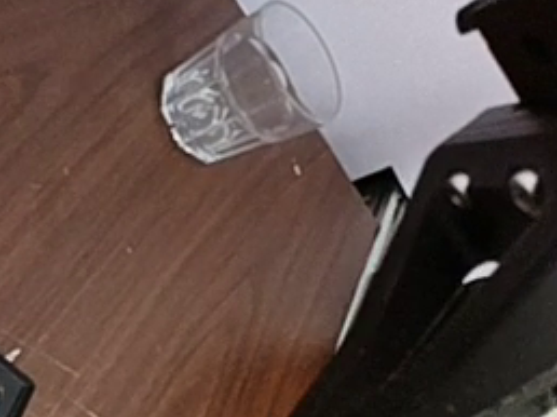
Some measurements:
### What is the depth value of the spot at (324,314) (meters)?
The z-distance from the camera to the spot at (324,314) is 0.533 m.

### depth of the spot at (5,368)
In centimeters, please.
Relative to the camera, the spot at (5,368) sits at a depth of 28.5 cm.

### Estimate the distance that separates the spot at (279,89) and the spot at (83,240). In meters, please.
The distance from the spot at (279,89) to the spot at (83,240) is 0.151 m.

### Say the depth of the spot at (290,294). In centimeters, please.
The spot at (290,294) appears at a camera distance of 50.5 cm.

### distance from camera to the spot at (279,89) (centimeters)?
The spot at (279,89) sits 43.4 cm from the camera.

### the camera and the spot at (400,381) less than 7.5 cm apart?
no

